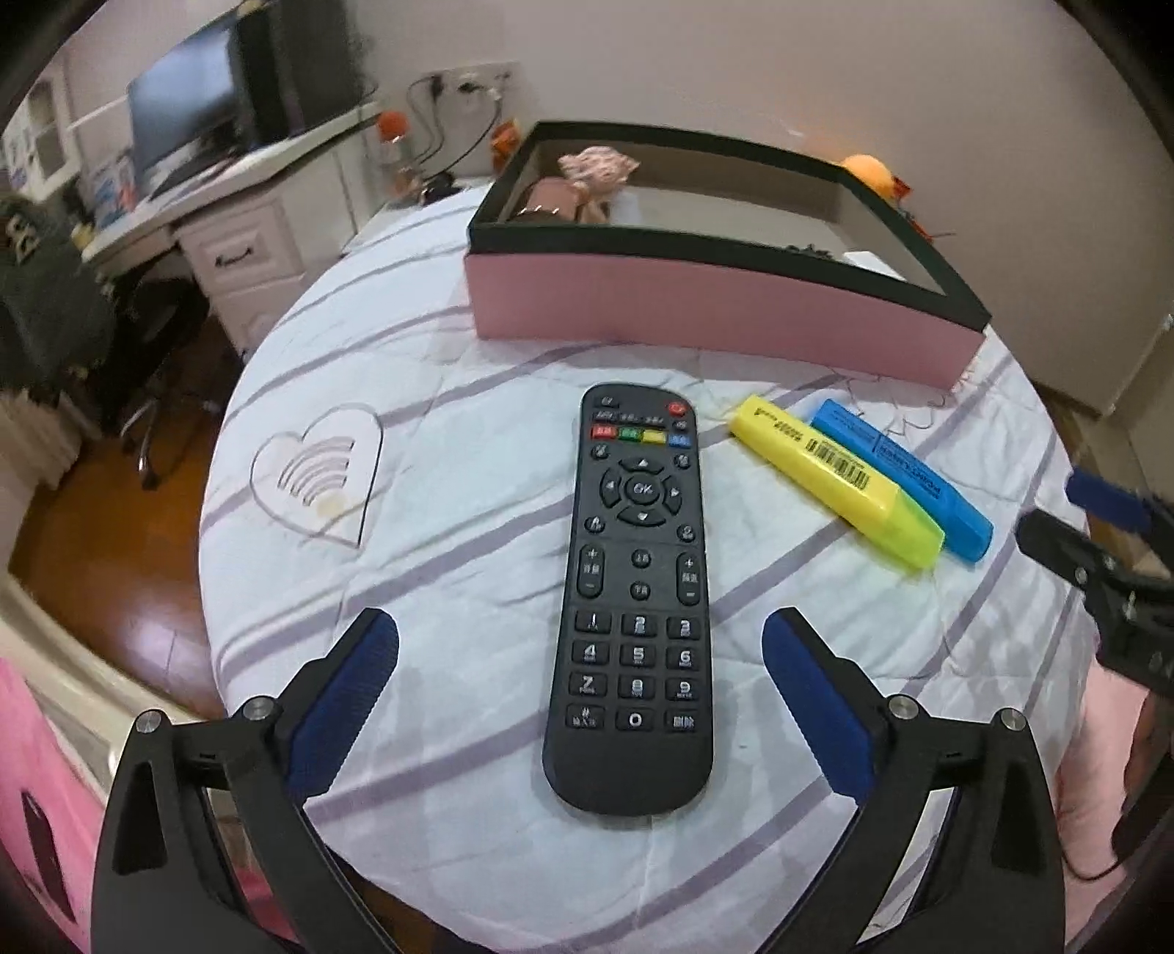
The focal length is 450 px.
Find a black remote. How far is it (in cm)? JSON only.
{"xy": [629, 723], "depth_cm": 10.5}
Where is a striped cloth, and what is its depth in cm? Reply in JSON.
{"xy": [393, 461], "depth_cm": 16.3}
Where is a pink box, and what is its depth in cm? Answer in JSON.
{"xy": [723, 246], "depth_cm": 16.3}
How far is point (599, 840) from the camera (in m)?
0.095
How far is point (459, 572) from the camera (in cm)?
14.0
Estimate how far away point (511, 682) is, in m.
0.121
